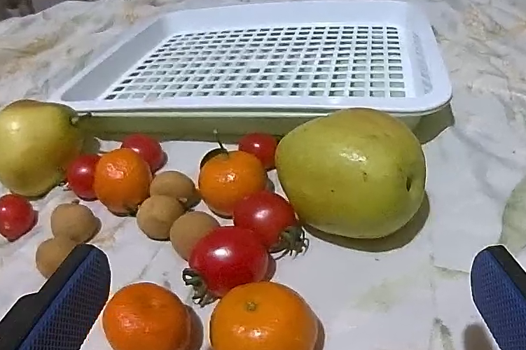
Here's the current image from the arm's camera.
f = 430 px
Operator: Which is it for the green pear to reach the empty tray near (263, 63): farther from the camera, or closer to it?
Robot: farther
Operator: Which way, left or right, should the empty tray near (263, 63) be dragged across the image to reach the green pear?
Robot: right
Operator: Can you tell me if the green pear is narrow enough for a gripper that opens to 6.3 in?
Robot: Yes
Operator: In the image, does the empty tray near (263, 63) appear up or down from the green pear?
Robot: up
